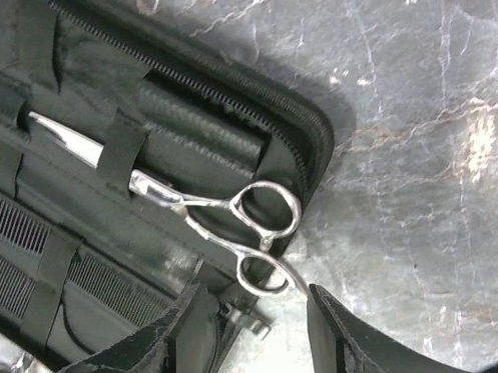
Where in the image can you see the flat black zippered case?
<195, 139>
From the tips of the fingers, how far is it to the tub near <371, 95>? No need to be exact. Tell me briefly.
This photo doesn't show any tub.
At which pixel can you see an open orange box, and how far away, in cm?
I'd need a view that shows the open orange box, and this one doesn't.
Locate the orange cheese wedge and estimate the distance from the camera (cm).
I don't see the orange cheese wedge anywhere in the frame.
